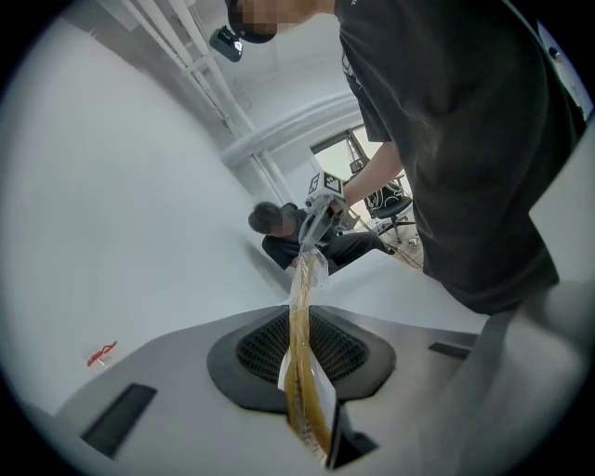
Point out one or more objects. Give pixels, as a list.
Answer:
- footwear (298, 362)

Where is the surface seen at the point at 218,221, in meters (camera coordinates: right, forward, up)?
(-0.482, 0.772, 0.100)

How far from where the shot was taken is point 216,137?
5.687 ft

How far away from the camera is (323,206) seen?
32.1cm

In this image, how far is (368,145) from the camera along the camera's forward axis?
2213 mm

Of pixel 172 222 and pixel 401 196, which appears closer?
pixel 172 222

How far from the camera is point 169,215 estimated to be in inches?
16.65

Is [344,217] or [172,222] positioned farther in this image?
[172,222]

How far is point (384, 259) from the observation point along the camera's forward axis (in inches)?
16.24

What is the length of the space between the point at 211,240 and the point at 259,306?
422 millimetres

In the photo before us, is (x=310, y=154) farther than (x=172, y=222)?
Yes

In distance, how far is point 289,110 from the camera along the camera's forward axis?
1767mm

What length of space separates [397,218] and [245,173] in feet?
7.639

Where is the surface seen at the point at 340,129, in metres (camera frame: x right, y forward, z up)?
(0.741, 2.044, 1.908)

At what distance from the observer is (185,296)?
13.21 inches

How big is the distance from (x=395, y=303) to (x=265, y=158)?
2.202m

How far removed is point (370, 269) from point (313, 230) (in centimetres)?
26.4

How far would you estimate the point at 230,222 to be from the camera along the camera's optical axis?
36.67 inches
